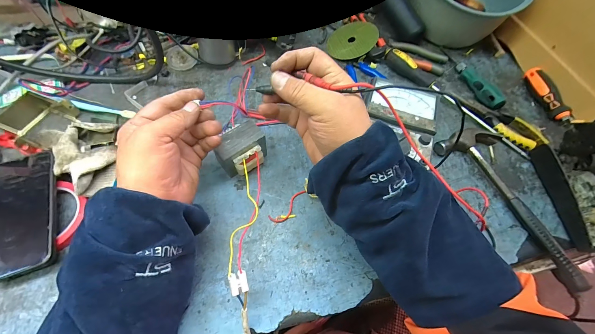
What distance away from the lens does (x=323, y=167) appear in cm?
23.7

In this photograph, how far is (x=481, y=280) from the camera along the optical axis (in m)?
0.232

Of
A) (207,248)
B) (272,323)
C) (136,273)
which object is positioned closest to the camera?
(136,273)

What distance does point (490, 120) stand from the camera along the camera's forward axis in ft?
1.433

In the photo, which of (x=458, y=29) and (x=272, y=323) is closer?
(x=272, y=323)

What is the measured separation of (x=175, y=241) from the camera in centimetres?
23.3

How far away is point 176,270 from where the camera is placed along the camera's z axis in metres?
0.242

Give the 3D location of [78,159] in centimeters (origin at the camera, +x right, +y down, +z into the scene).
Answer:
(-29.8, -1.1, 34.2)

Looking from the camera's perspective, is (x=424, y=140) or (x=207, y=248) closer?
(x=207, y=248)

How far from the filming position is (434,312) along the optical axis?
0.801 feet

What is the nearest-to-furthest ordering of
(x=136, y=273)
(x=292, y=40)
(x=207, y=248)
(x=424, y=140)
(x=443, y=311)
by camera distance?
(x=136, y=273) < (x=443, y=311) < (x=207, y=248) < (x=424, y=140) < (x=292, y=40)

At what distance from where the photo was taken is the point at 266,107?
266mm

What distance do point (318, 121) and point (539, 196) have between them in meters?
0.391

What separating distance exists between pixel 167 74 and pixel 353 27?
0.383 m

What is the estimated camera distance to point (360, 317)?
54.3 centimetres

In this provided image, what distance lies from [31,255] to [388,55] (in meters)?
0.614

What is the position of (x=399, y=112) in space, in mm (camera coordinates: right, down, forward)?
(158, -85, 390)

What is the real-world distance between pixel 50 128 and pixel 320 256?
0.464m

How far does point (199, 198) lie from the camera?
35.9 cm

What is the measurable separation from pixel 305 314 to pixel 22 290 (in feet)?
1.089

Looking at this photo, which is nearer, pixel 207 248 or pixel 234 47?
pixel 207 248

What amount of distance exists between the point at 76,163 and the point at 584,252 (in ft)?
2.264

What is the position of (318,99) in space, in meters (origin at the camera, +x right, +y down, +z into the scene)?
(0.019, -0.060, 0.223)
